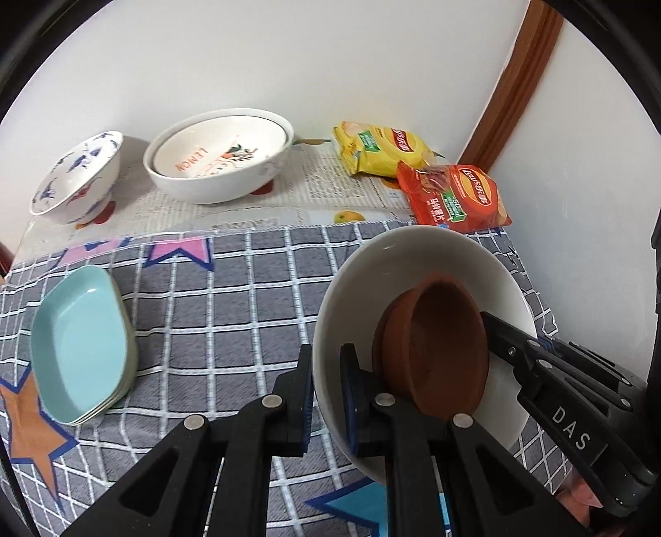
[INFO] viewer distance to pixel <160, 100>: 247 millimetres
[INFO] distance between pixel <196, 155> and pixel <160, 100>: 126 millimetres
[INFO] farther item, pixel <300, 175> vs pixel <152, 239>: pixel <300, 175>
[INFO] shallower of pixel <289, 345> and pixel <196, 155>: pixel <289, 345>
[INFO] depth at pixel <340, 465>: 172 millimetres
